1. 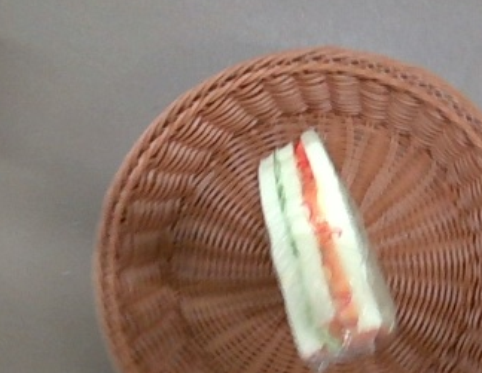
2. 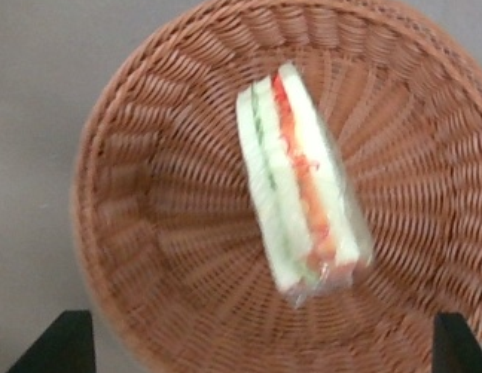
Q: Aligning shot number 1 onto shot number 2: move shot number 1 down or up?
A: Up.
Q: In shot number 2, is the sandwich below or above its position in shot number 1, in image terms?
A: Above.
